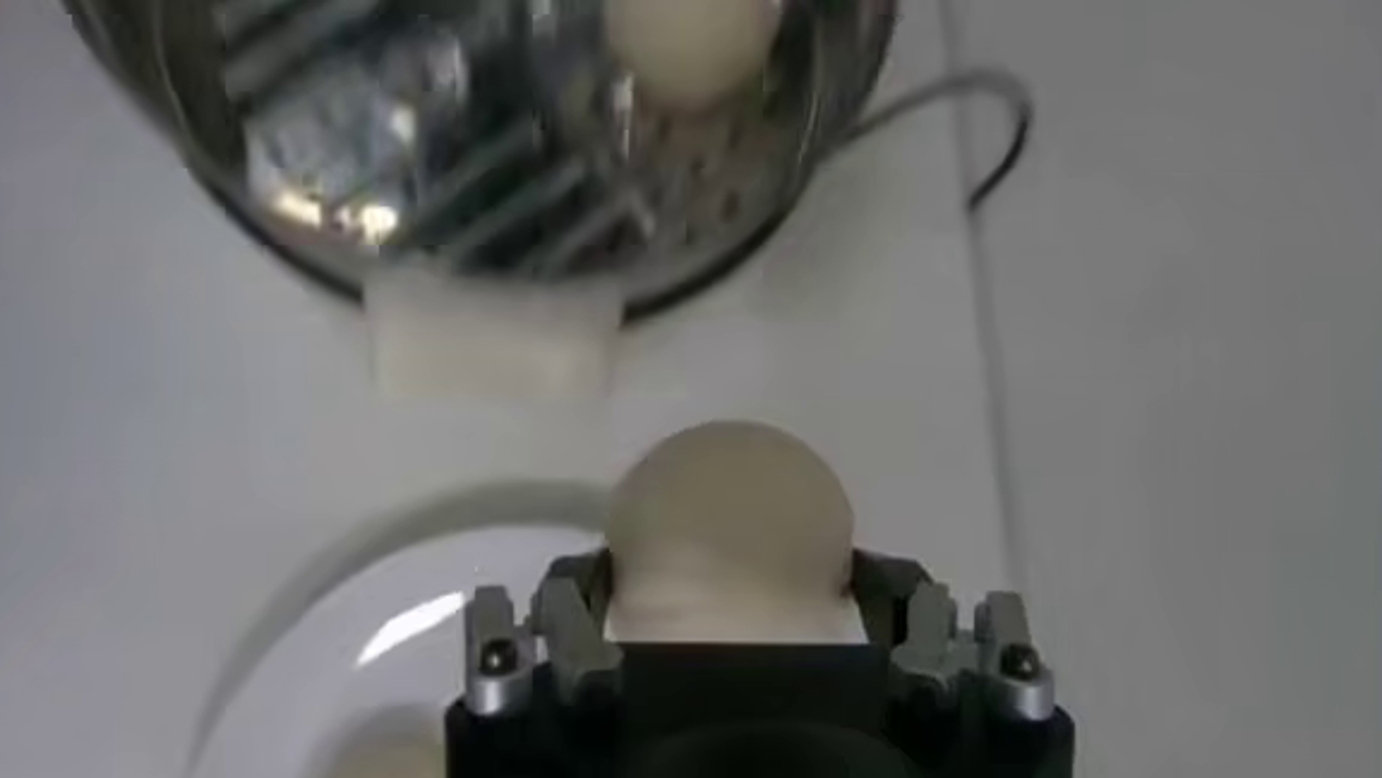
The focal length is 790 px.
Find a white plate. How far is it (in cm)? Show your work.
Pixel: (363, 663)
Endpoints: (329, 594), (409, 708)
Size in the image = sqrt((409 - 329)**2 + (708 - 594)**2) = 139 px
Physical size ~ 7.7 cm
Distance from the camera = focal length * physical size / size in the image = 790 * 7.7 / 139 = 43.8 cm
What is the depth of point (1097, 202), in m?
0.490
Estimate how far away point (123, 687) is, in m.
0.412
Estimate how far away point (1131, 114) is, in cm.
50.8
